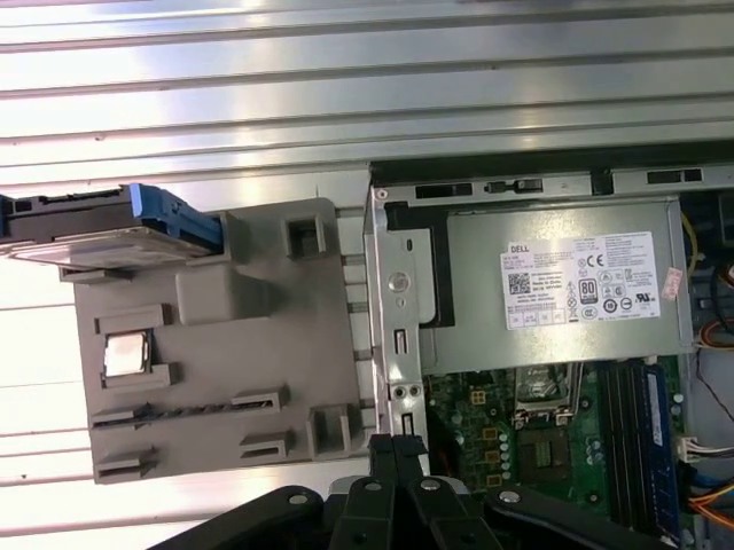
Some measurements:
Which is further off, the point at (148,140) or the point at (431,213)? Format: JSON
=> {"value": "point at (148,140)"}
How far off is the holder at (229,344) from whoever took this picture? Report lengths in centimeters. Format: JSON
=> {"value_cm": 36.5}
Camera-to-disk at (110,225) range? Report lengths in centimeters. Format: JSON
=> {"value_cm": 22.1}
